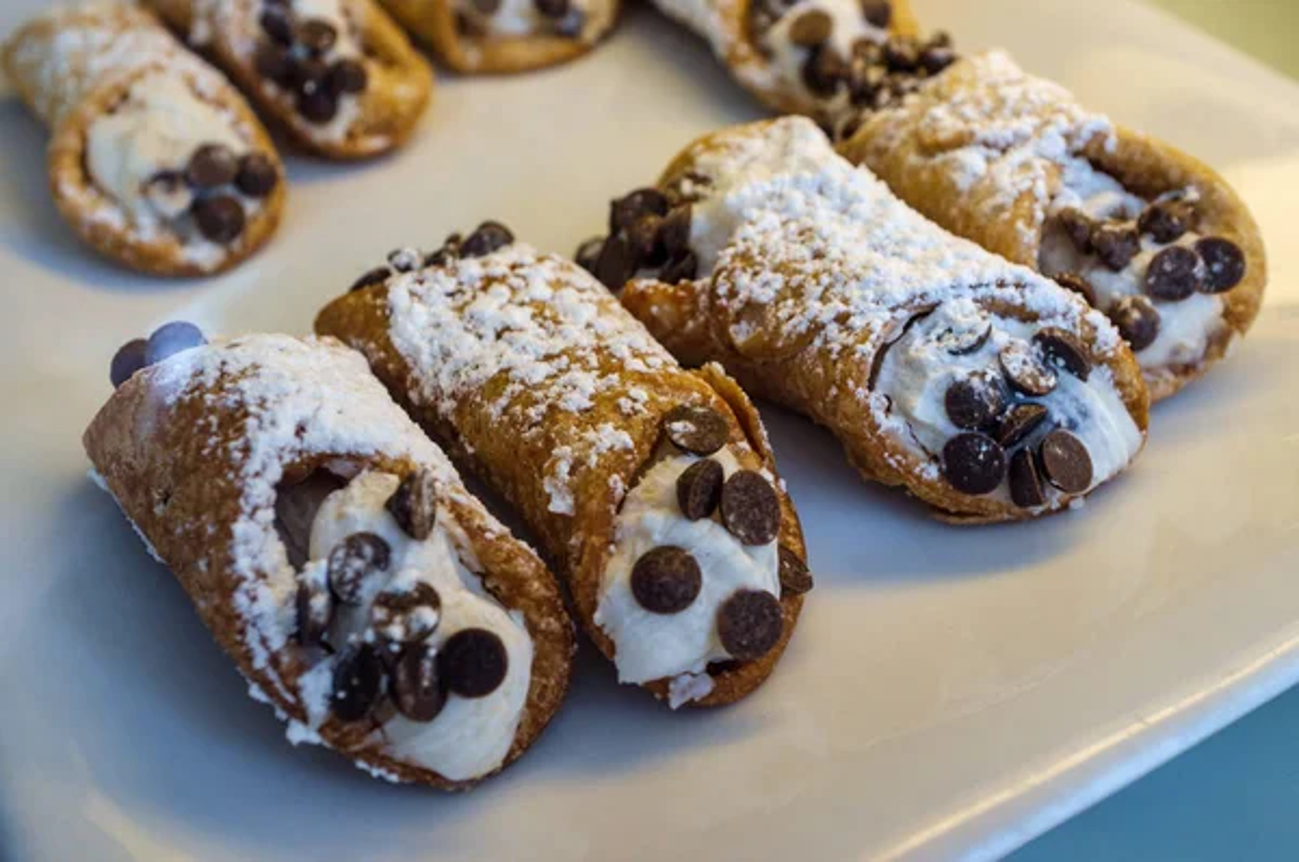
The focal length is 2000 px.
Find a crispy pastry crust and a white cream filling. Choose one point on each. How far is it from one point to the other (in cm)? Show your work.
Crispy pastry crust: at (821, 369), depth ≈ 28.8 cm
White cream filling: at (462, 607), depth ≈ 25.2 cm
Gap across the image ≈ 5.7 cm
Depth gap = 28.8 - 25.2 = 3.6 cm
Total distance = √(gap across the image² + depth gap²) = √(5.7² + 3.6²) = 6.7 cm
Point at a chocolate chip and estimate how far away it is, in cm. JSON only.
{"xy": [418, 683], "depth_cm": 24.4}
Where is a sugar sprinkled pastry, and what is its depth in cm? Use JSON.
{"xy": [877, 325], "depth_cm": 28.4}
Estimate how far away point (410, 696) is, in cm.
24.4
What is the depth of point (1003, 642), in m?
0.27
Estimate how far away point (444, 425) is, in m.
0.29
